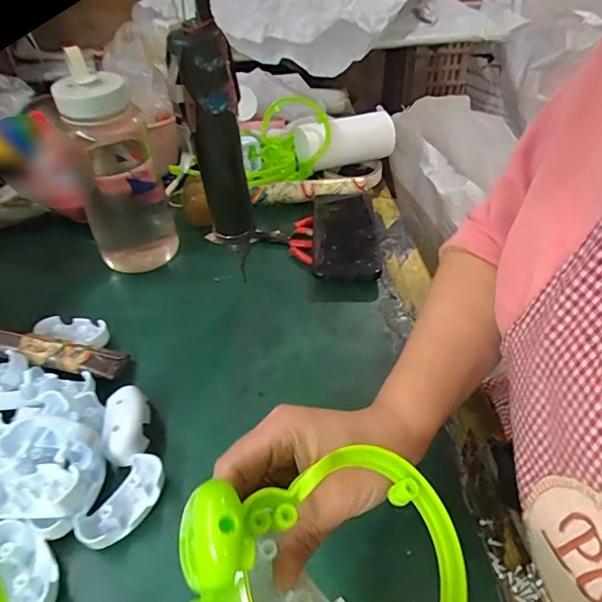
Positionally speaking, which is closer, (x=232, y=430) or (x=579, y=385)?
(x=579, y=385)

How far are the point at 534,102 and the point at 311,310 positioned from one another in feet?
2.382

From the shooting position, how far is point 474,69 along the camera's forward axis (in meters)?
1.129

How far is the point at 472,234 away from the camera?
357mm

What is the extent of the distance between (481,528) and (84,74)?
474 millimetres

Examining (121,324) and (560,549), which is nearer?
(560,549)

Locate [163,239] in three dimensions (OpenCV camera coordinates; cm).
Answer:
(-16.1, -7.2, 55.1)

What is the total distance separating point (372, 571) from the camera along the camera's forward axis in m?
0.319

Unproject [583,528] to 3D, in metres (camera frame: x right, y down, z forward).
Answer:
(0.134, 0.108, 0.223)

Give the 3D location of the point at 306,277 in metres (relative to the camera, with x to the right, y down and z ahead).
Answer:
(0.007, -0.027, 0.530)

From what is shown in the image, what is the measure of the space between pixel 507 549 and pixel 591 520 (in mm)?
123

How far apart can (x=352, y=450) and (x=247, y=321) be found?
27.0 centimetres

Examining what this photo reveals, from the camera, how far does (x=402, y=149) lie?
754mm

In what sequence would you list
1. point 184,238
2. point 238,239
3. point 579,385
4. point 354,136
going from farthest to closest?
point 354,136 → point 184,238 → point 238,239 → point 579,385

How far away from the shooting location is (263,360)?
1.472 ft

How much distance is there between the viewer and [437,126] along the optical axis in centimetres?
72.1

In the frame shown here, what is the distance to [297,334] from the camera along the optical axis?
18.49 inches

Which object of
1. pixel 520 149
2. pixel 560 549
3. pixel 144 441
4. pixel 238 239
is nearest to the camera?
pixel 560 549

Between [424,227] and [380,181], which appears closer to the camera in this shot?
[380,181]

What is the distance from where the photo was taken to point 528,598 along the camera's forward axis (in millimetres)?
299

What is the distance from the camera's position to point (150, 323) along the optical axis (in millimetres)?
474

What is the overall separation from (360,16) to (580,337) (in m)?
0.818

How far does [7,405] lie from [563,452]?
0.382m
